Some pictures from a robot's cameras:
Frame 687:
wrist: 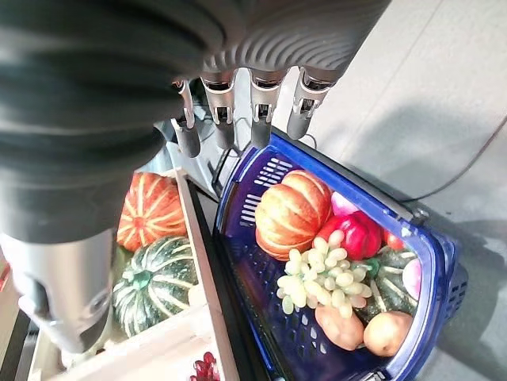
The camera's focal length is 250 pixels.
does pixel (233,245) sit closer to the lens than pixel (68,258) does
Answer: Nope.
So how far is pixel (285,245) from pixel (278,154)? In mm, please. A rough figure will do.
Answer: 206 mm.
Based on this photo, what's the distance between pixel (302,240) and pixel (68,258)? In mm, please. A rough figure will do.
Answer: 505 mm.
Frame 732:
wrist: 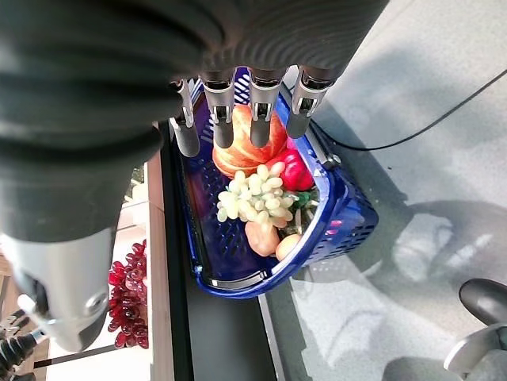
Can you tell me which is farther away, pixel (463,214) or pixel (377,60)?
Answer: Pixel (377,60).
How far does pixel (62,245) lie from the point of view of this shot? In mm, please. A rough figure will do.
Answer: 62 mm.
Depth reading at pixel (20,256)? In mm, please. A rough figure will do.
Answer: 61 mm.
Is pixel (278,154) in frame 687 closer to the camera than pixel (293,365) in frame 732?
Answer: Yep.
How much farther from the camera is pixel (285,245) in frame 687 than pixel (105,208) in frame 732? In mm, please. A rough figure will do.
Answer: 476 mm.
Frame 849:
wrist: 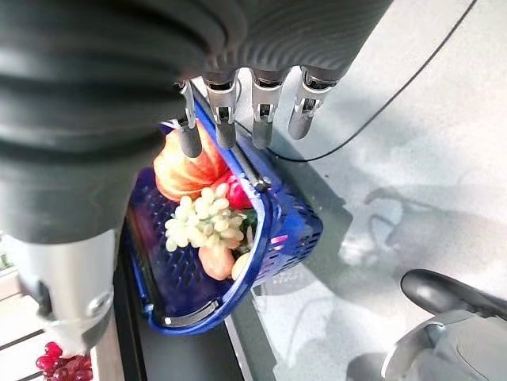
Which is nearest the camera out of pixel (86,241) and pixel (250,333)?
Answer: Pixel (86,241).
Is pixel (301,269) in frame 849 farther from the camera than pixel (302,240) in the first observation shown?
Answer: Yep.
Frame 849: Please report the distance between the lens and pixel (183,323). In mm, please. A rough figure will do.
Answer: 374 mm.
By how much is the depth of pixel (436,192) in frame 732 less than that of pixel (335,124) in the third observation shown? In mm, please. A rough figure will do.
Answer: 105 mm.
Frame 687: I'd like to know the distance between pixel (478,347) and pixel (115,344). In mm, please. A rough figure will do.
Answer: 691 mm.
